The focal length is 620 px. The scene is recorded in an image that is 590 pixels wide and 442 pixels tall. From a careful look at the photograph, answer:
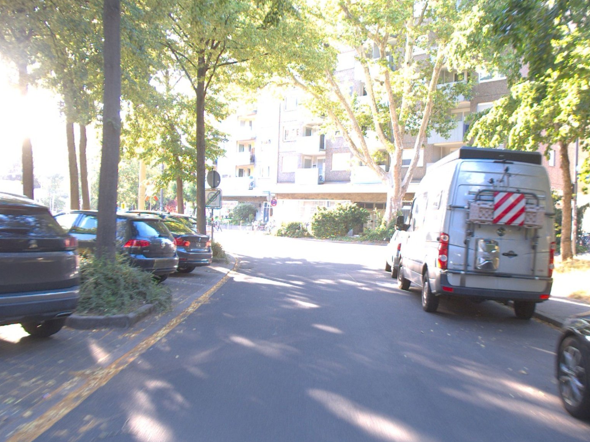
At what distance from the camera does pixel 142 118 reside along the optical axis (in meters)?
27.2

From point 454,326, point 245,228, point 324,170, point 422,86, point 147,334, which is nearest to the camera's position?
point 147,334

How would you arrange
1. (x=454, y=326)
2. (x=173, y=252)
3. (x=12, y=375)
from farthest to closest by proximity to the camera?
(x=173, y=252), (x=454, y=326), (x=12, y=375)

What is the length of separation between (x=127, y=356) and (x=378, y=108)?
38008mm

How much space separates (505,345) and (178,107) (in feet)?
85.2

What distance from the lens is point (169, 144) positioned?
31835mm

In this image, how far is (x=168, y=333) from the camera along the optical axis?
864 centimetres

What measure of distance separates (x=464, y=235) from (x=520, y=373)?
3757 millimetres

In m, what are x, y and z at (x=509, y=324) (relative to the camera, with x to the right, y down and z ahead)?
(3.53, 1.62, 10.06)

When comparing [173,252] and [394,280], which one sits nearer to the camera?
[173,252]

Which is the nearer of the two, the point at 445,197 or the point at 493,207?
the point at 493,207

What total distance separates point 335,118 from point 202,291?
29.6 metres

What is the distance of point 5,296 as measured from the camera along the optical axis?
6.26 meters

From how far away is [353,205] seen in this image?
144 ft

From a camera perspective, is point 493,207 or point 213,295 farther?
point 213,295

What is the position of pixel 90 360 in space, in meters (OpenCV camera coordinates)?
(-2.18, 1.42, 6.73)

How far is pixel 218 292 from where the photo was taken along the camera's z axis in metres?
13.1

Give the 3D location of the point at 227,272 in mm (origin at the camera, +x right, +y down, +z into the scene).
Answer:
(-1879, 1381, 17409)

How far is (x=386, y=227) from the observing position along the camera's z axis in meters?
39.1

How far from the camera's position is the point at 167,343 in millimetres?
7737

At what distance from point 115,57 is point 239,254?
52.2 ft

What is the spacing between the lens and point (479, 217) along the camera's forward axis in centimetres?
977

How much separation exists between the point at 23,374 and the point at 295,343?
312 centimetres
